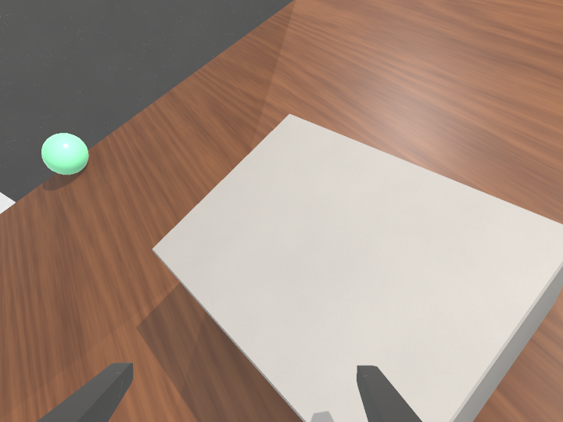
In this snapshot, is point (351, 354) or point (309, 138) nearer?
point (351, 354)

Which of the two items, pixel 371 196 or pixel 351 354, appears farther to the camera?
pixel 371 196

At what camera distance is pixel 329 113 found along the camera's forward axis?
31.8cm

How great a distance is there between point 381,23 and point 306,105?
116 mm

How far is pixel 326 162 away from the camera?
19.8cm

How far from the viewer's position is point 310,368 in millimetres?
142

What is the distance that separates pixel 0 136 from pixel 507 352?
2.080 ft

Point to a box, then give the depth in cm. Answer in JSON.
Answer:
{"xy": [365, 275], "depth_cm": 15.5}

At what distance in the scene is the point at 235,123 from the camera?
358 mm

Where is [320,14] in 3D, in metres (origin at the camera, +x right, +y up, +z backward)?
(0.043, 0.212, -0.415)

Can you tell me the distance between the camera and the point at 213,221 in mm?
204

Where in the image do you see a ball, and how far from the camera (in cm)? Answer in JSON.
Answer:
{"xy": [65, 153], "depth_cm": 38.3}

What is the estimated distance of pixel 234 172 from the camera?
8.67 inches

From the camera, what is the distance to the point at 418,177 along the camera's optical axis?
0.565ft

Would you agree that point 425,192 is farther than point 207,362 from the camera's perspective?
No

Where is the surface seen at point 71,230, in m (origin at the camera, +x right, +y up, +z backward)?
(-0.194, -0.018, -0.357)

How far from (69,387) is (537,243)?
0.924ft

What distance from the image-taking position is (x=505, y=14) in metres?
0.309

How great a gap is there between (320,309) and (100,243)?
0.810ft
